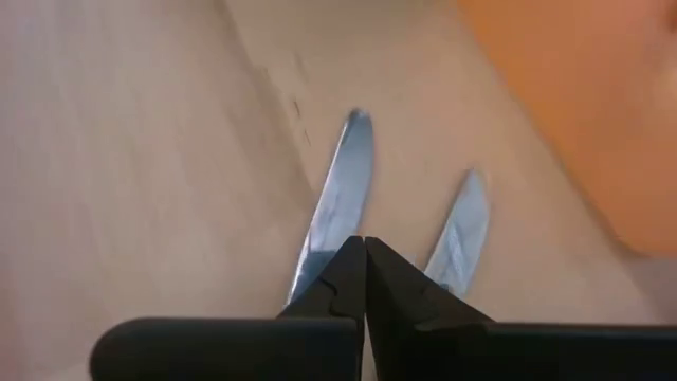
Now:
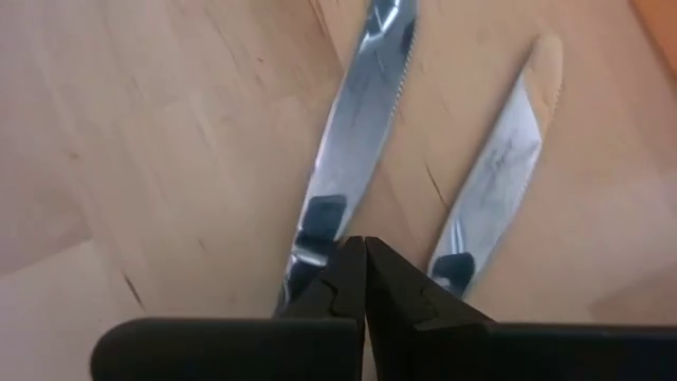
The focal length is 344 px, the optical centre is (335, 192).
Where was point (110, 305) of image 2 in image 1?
out of view
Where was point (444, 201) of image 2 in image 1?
hidden
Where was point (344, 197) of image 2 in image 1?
hidden
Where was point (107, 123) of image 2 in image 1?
[131, 253]
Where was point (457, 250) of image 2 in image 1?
hidden
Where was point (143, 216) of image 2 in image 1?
hidden
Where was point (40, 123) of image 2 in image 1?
[83, 255]
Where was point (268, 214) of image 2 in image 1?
hidden
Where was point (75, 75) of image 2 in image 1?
[111, 218]
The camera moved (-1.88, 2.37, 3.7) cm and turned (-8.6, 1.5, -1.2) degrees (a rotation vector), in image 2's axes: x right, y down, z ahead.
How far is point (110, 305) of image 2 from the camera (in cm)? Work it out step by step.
Same point in image 1: out of view, so can't triangulate
Depth: about 10.0 cm
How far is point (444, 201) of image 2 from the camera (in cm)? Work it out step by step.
Same point in image 1: hidden, so can't triangulate
Depth: about 10.9 cm
